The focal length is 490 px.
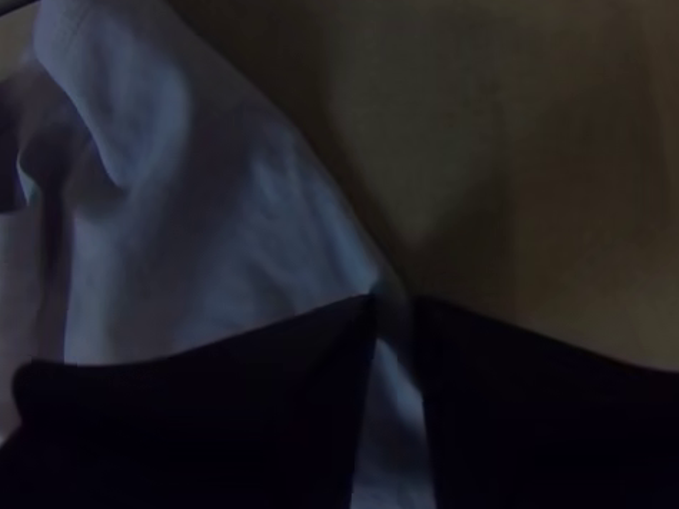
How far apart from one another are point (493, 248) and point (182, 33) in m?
0.095

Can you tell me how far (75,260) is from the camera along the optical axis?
0.385 ft

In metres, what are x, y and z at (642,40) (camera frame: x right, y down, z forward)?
(0.080, -0.055, 0.103)

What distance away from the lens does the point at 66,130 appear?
0.130 m

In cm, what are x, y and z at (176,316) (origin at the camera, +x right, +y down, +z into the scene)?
(-4.2, 1.7, 12.1)

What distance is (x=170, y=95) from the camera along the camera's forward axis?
10.9cm

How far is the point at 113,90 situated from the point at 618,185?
0.129 m

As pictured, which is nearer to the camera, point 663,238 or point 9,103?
point 663,238

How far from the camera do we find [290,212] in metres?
0.117

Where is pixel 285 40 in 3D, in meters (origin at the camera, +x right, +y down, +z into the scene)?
(-0.016, -0.057, 0.124)

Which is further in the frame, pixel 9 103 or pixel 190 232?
pixel 9 103

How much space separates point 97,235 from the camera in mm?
112

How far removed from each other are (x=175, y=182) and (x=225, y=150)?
14 mm

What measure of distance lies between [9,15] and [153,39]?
10.7 centimetres

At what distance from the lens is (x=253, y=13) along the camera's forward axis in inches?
4.98

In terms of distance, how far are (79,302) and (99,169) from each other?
1.40 inches

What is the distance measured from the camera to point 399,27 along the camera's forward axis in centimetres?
11.7

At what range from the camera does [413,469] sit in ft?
0.349

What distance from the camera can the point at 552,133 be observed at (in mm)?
109

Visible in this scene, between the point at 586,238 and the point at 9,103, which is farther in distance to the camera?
the point at 9,103

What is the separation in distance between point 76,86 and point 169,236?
4.8 centimetres
